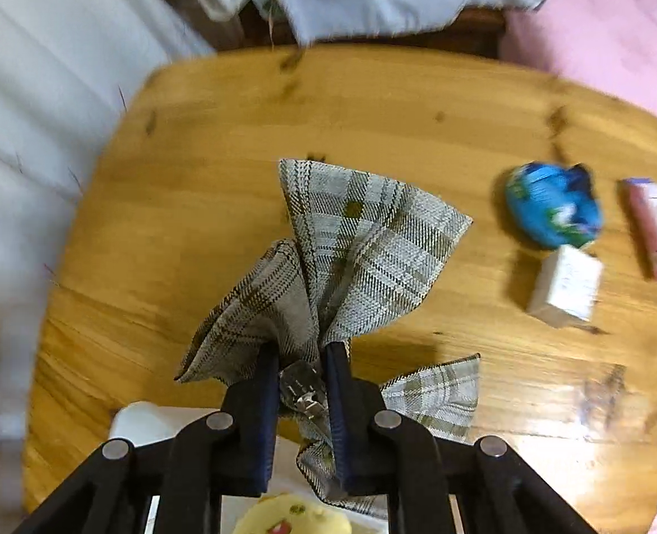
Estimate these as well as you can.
<question>Compute the depth of the plaid bow at (355, 249) in camera coordinates. Answer in a sentence.</question>
<answer>Relative to the camera, the plaid bow at (355, 249) sits at a depth of 12.4 centimetres.</answer>
<question>Could you estimate how far pixel (435, 454) is from the camera? Answer in a sentence.</question>
<answer>From the look of it, pixel (435, 454) is 6.4 centimetres from the camera.</answer>
<question>Give a pixel on a blue cloth pouch, and its distance along the optical axis in cm.</question>
<answer>(554, 207), 21.9 centimetres</answer>
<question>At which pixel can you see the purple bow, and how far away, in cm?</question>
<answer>I don't see any purple bow in this image.</answer>
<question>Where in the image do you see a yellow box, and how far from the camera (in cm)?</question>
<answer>I can't answer that: there isn't a yellow box in the photo.</answer>
